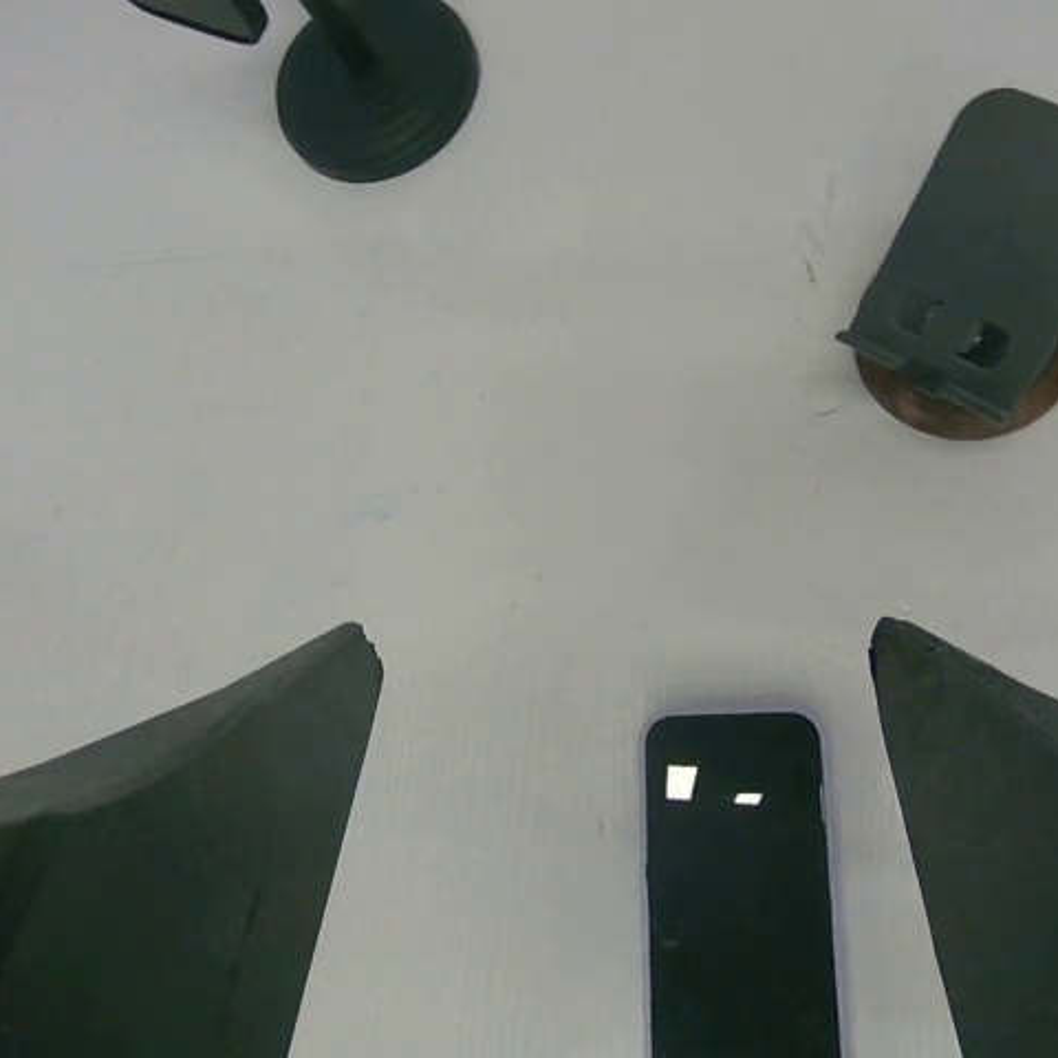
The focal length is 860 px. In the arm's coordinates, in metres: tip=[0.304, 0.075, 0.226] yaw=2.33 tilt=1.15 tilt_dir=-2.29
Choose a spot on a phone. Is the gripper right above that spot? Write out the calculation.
Phone: pixel (737, 882)
Spot straight below the gripper: (731, 713)
Gap right in the image ≈ 0.001 m
Gap up in the image ≈ -0.064 m
Image right, in the arm's axes = (cos(yaw), sin(yaw)) = (cos(2.33), sin(2.33)) = (-0.688, 0.725)
Image up, in the arm's axes = (-sin(yaw), cos(yaw)) = (-0.725, -0.688)
Move = gap right × image right + gap up × image up = 0.001 × (-0.688, 0.725) + (-0.064) × (-0.725, -0.688) = (0.046, 0.045) m
Goal = tip + move = (0.304, 0.075) + (0.046, 0.045) = (0.350, 0.120) m
Distance to move = √(0.046² + 0.045²) = 0.064 m
Lined up (within 0.02 m)? 0.064 ≥ 0.02, so no
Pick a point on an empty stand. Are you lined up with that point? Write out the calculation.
Empty stand: pixel (999, 243)
Spot straight below the gripper: (731, 713)
Gap right in the image ≈ 0.104 m
Gap up in the image ≈ 0.156 m
Image right, in the arm's axes = (cos(yaw), sin(yaw)) = (cos(2.33), sin(2.33)) = (-0.688, 0.725)
Image up, in the arm's axes = (-sin(yaw), cos(yaw)) = (-0.725, -0.688)
Move = gap right × image right + gap up × image up = 0.104 × (-0.688, 0.725) + 0.156 × (-0.725, -0.688) = (-0.185, -0.032) m
Goal = tip + move = (0.304, 0.075) + (-0.185, -0.032) = (0.119, 0.043) m
Distance to move = √((-0.185)² + (-0.032)²) = 0.188 m
Lined up (within 0.02 m)? 0.188 ≥ 0.02, so no
